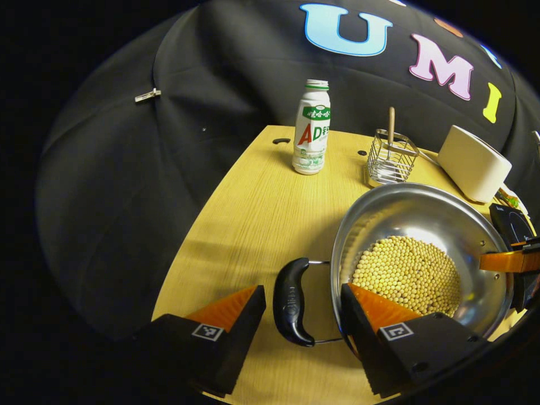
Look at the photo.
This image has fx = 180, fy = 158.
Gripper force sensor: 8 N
I'd like the distance from the camera to the shiny metal pot at (421, 225). Give it in centimeters.
Answer: around 19.0 centimeters
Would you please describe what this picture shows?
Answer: A gripper with black and orange fingers is reaching towards a metal pot of small, round, pale yellow pieces on a wooden table, with a white and green bottle, a wire basket and a white object behind it, and colourful letters on a dark backdrop.
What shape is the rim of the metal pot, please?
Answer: The rim of the metal pot is round.
Check whether the distance from the camera to the white drink bottle at (311, 127) exceeds 20 centimeters. Reply YES or NO.
Answer: YES
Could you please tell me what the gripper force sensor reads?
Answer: 8 N
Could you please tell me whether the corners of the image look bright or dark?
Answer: They look dark.
